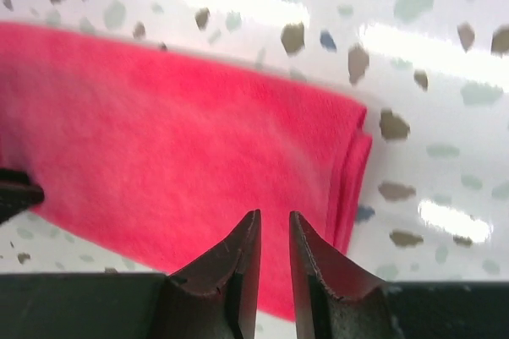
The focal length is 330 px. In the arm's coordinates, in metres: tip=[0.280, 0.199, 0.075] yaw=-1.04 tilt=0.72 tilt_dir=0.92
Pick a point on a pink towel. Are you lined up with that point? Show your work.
Pink towel: at (150, 148)
Going straight down, the gripper lands at: (304, 189)
Gap right in the image ≈ -0.108 m
Gap up in the image ≈ 0.020 m
Image right, in the arm's axes = (cos(yaw), sin(yaw)) = (cos(-1.04), sin(-1.04)) = (0.506, -0.862)
Image up, in the arm's axes = (-sin(yaw), cos(yaw)) = (0.862, 0.506)
Move = gap right × image right + gap up × image up = -0.108 × (0.506, -0.862) + 0.020 × (0.862, 0.506) = (-0.037, 0.103) m
New position = tip + move = (0.280, 0.199) + (-0.037, 0.103) = (0.243, 0.302) m
Distance to move = √((-0.037)² + 0.103²) = 0.109 m
Lined up (within 0.02 m)? 0.109 ≥ 0.02, so no
